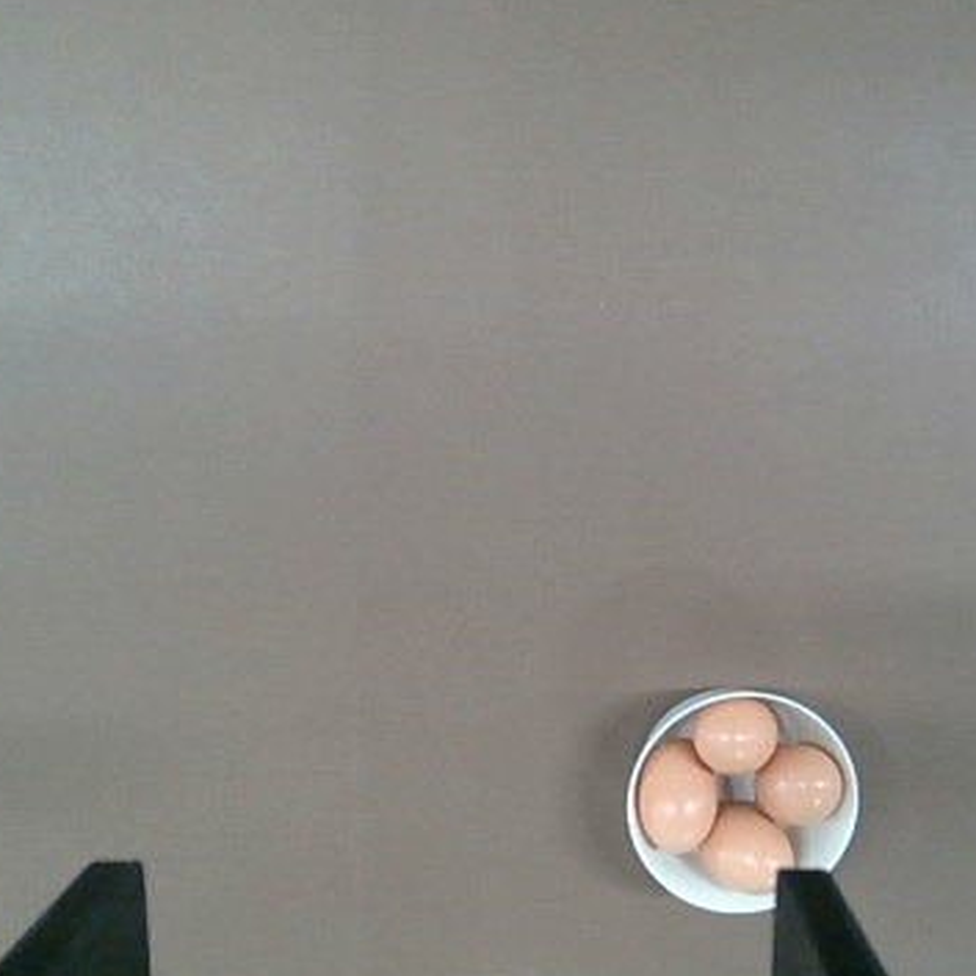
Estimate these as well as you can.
How much lateral travel brings the tool tip in line with the round white bowl at 673,880?
1. 8.3 cm to the right
2. 8.3 cm to the left
1.
Distance from the jaw tips to the round white bowl at 673,880 along the approach axis?
1. 120.3 cm
2. 217.7 cm
3. 36.7 cm
4. 66.5 cm
3.
